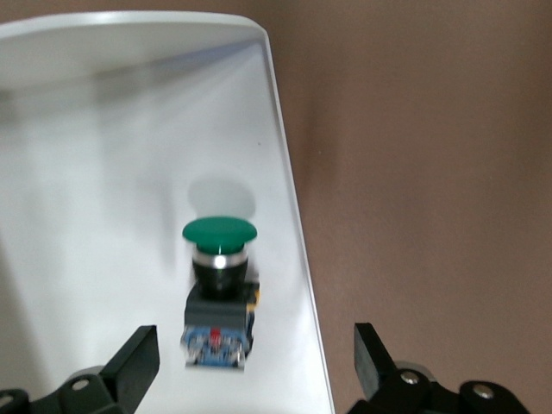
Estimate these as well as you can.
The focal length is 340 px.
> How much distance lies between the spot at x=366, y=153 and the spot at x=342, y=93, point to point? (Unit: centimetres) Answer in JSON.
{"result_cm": 5.0}
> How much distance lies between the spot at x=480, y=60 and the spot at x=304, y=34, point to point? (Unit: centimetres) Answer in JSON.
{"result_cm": 13.5}
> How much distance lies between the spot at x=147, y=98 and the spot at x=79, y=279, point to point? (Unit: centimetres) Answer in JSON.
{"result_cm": 12.8}
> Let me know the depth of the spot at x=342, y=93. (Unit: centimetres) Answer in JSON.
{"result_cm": 25.8}
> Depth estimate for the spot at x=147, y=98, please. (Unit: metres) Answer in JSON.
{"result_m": 0.199}
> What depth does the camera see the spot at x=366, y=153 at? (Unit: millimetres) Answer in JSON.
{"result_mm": 264}
